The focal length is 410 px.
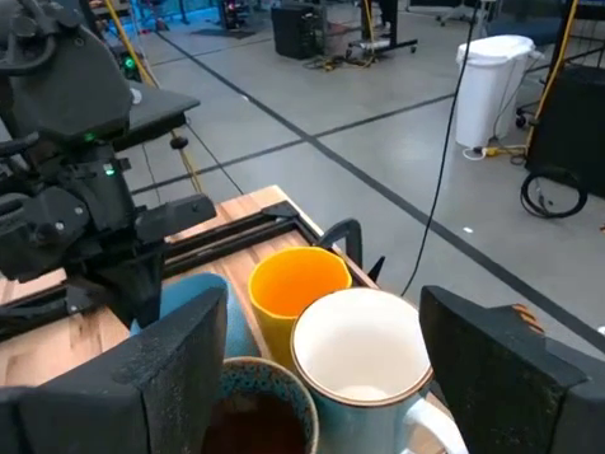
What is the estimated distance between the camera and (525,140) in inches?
116.59

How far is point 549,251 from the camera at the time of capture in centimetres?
199.8

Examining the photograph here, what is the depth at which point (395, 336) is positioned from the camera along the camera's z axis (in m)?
0.279

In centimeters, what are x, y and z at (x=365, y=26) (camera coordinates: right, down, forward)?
(76.7, -246.6, 510.6)

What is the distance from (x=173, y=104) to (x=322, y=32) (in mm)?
4645

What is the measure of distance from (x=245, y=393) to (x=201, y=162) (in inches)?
117.03

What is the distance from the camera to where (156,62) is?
5578mm

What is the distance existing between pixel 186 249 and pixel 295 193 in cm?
185.5

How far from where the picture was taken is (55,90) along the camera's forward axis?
24.0cm

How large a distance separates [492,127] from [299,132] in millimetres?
1428

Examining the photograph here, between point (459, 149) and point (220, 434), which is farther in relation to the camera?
point (459, 149)

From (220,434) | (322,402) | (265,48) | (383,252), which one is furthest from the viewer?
(265,48)

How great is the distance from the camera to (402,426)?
10.42 inches

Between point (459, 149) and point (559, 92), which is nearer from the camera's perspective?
point (559, 92)

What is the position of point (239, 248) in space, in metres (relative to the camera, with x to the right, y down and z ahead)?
(-0.121, 0.041, 0.789)

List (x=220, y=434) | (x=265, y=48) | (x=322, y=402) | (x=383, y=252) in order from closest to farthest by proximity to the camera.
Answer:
(x=322, y=402)
(x=220, y=434)
(x=383, y=252)
(x=265, y=48)

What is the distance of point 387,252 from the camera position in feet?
6.861

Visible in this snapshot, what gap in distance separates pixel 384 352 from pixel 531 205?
227.6cm

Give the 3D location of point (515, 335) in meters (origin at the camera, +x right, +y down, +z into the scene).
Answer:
(0.040, 0.020, 0.078)

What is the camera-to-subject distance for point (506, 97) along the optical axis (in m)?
2.830

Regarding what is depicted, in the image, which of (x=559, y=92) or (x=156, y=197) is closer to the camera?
(x=559, y=92)

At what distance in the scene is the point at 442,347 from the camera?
9.5 cm

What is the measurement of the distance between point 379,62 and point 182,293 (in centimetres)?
496.1
